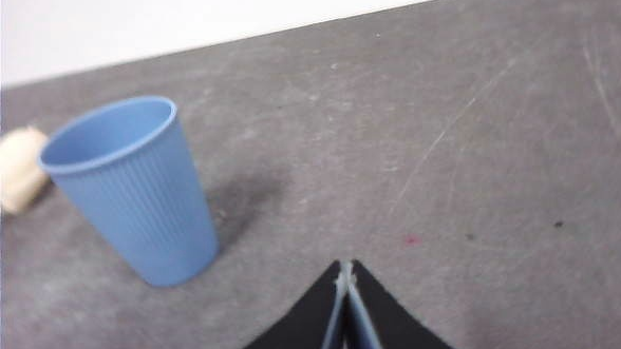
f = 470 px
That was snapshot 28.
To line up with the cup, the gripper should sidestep left.
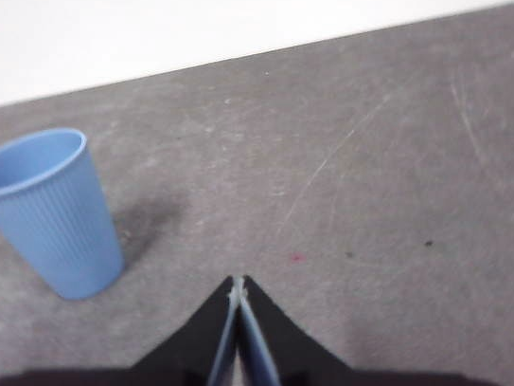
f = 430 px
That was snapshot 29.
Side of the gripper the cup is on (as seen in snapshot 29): left
